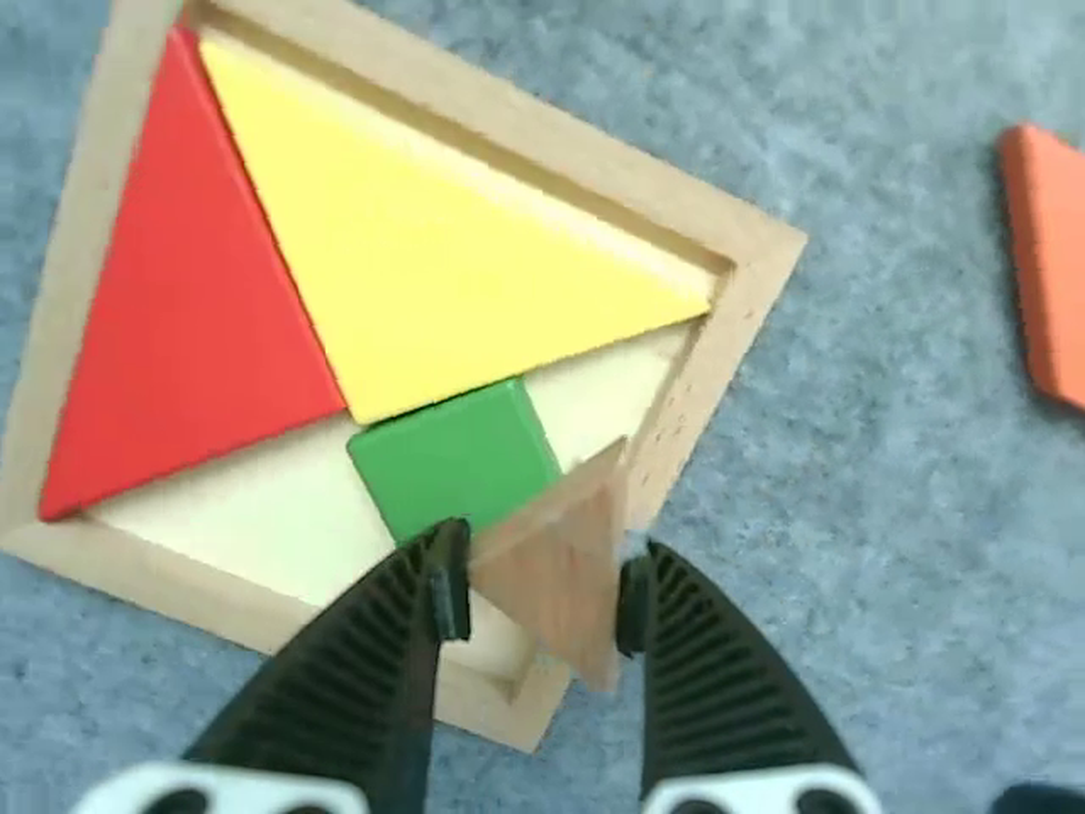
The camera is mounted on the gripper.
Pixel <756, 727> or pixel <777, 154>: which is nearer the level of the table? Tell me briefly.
Pixel <777, 154> is lower.
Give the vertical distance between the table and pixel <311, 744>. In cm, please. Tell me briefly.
It's 7.9 centimeters up.
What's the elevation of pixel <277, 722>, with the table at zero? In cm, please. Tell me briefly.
It's 7.7 centimeters up.
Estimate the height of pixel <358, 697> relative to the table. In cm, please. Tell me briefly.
It's 7.0 centimeters up.
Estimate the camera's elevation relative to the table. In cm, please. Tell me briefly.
The camera is at 14.5 centimeters.
